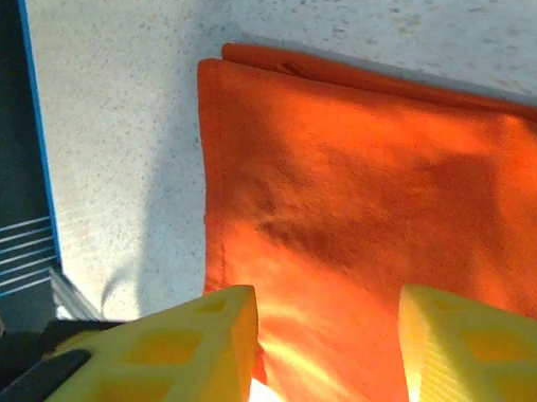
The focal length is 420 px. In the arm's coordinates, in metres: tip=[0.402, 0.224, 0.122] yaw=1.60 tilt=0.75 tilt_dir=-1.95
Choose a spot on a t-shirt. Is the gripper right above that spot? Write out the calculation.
T-shirt: at (405, 201)
Spot straight below the gripper: (482, 205)
Offset right in the picture ~ -0.035 m
Offset up in the picture ~ -0.006 m
Picture right, in the arm's axes = (cos(yaw), sin(yaw)) = (cos(1.60), sin(1.60)) = (-0.029, 1.000)
Picture up, in the arm's axes = (-sin(yaw), cos(yaw)) = (-1.000, -0.029)
Move = offset right * picture right + offset up * picture up = -0.035 * (-0.029, 1.000) + (-0.006) * (-1.000, -0.029) = (0.007, -0.035) m
Goal = tip + move = (0.402, 0.224) + (0.007, -0.035) = (0.409, 0.189) m
Length of the move = sqrt(0.007**2 + (-0.035)**2) = 0.036 m
Lined up (within 0.02 m)? 0.036 >= 0.02, so no
